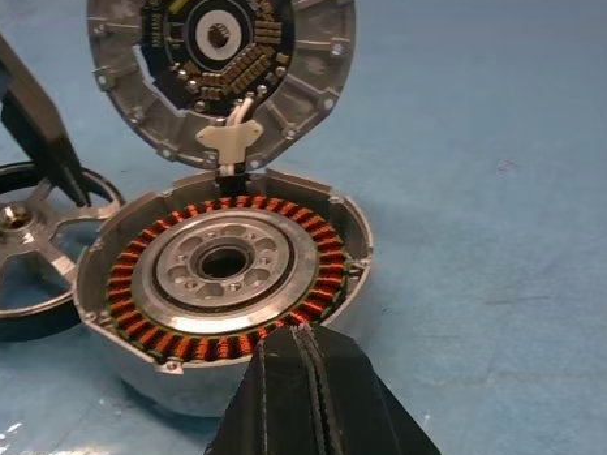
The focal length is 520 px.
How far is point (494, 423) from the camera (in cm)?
14.8
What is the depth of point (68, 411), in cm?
17.2
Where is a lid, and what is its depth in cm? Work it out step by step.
Position in the image: (201, 50)
Opposite edges: (95, 70), (348, 70)
Span in the image = 348 − 95 = 253 px
Actual span ≈ 9.1 cm
Depth = focal length × actual span / span in the image = 520 × 9.1 / 253 = 18.7 cm
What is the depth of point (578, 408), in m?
0.148
